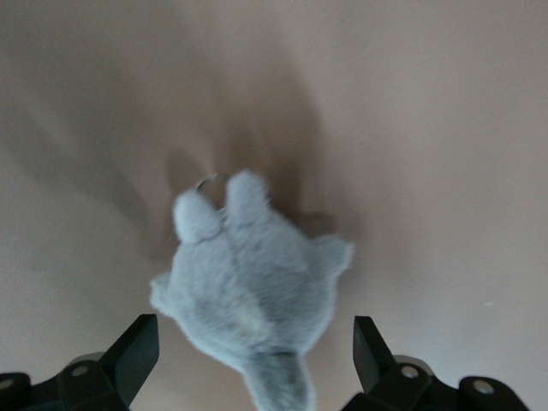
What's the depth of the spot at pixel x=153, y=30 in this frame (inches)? 5.6 inches
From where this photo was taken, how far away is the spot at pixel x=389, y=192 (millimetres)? 194 millimetres
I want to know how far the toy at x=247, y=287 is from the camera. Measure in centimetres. 15.4 centimetres
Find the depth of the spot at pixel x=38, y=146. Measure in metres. 0.164 metres
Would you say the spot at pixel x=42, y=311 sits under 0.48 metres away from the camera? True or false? True
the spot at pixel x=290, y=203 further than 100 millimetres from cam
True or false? True
